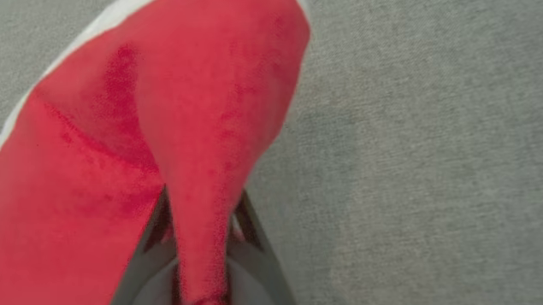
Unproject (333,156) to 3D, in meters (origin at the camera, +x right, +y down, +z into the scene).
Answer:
(0.022, 0.002, 0.168)

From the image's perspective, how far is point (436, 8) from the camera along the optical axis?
19.1cm

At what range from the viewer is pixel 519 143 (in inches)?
6.36

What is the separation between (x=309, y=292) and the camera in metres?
0.149

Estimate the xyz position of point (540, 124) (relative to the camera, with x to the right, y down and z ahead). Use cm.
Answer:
(9.1, -1.0, 16.4)

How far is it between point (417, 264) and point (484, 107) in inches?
2.50

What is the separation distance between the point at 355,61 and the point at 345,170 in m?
0.050

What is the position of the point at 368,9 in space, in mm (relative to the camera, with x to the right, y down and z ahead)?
(42, -63, 197)

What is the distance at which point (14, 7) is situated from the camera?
0.254m

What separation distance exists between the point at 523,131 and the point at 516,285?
0.174 ft

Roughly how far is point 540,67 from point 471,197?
58 millimetres

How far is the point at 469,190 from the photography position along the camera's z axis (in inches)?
6.18

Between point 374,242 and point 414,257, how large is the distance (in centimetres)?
1.3

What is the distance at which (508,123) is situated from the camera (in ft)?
0.542

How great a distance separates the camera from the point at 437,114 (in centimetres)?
17.0

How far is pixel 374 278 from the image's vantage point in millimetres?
149

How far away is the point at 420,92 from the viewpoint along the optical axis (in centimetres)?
17.5
